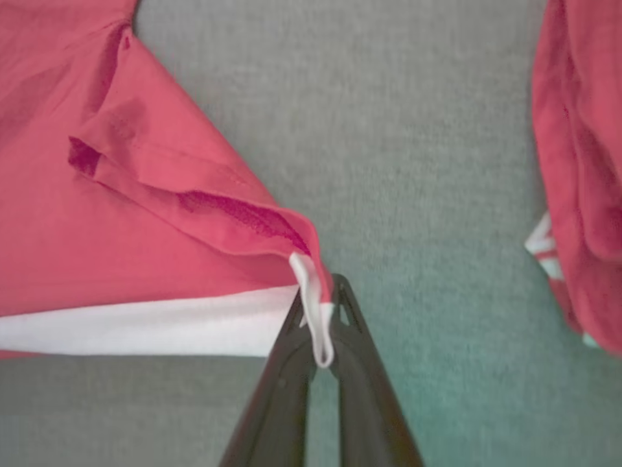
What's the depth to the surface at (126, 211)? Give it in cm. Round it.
17 cm.
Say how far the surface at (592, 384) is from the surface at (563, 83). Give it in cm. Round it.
12 cm.
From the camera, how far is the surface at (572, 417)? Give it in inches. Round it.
5 in.
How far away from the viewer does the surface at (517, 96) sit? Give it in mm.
141 mm.
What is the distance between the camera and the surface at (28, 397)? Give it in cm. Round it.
18 cm.
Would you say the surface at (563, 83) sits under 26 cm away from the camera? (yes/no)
Yes.
